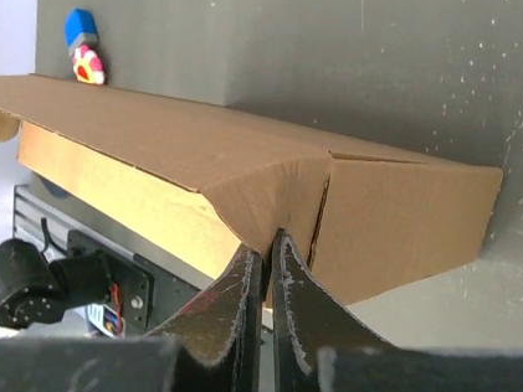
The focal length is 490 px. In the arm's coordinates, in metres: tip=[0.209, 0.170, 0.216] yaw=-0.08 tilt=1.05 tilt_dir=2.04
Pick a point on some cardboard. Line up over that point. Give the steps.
Cardboard: at (205, 179)
Going straight down, the gripper lands at: (348, 228)
Offset right in the image ≈ -0.002 m
Offset up in the image ≈ 0.020 m
Image right, in the arm's axes = (cos(yaw), sin(yaw)) = (cos(-0.08), sin(-0.08)) = (0.997, -0.080)
Image up, in the arm's axes = (-sin(yaw), cos(yaw)) = (0.080, 0.997)
Move = offset right × image right + offset up × image up = -0.002 × (0.997, -0.080) + 0.020 × (0.080, 0.997) = (0.000, 0.020) m
Target = tip + move = (0.209, 0.170) + (0.000, 0.020) = (0.209, 0.190) m
Length of the move = √(0.000² + 0.020²) = 0.02000 m
Already lined up (within 0.02 m)? 0.02000 ≥ 0.02, so no
